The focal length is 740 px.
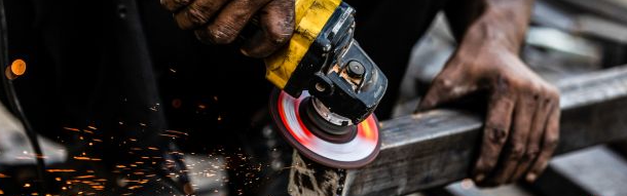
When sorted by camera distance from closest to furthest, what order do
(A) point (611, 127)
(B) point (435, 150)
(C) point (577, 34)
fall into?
(B) point (435, 150), (A) point (611, 127), (C) point (577, 34)

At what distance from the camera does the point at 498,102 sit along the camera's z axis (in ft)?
5.66

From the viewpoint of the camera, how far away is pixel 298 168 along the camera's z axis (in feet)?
4.63

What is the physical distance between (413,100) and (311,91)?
1.60 m

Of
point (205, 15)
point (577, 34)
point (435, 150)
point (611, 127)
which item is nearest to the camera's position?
point (205, 15)

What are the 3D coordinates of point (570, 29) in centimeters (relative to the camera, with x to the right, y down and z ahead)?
(119, -32, 346)

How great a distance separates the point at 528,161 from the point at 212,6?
0.94m

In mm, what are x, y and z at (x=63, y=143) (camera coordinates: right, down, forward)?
(-684, 124, 1986)

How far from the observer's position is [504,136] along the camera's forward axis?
171cm

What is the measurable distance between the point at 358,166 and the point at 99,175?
0.75 meters

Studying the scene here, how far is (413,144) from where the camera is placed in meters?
1.55

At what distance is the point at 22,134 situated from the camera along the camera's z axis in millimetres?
2383

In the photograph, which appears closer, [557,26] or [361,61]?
[361,61]

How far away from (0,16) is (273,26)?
0.76 meters

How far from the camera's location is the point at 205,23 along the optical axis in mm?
1257

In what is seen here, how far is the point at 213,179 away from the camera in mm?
2393

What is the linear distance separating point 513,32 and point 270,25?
97 cm

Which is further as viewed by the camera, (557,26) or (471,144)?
(557,26)

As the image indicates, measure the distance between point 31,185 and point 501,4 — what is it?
56.4 inches

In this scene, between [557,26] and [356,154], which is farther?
[557,26]

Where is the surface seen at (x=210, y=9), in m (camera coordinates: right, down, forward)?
(-0.17, -0.15, 1.23)

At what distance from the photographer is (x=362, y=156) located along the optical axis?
1.40 metres

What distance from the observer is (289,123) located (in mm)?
1347
